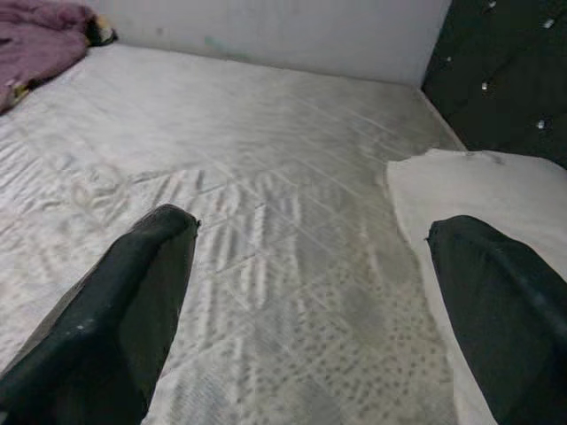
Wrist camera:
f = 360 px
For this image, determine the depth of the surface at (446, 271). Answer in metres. 0.095 metres.
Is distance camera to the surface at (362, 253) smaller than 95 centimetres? Yes.
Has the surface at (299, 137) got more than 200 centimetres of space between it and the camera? No.
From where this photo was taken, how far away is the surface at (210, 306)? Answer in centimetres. 51.9 centimetres.
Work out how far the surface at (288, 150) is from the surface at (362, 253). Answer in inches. 14.3 inches.
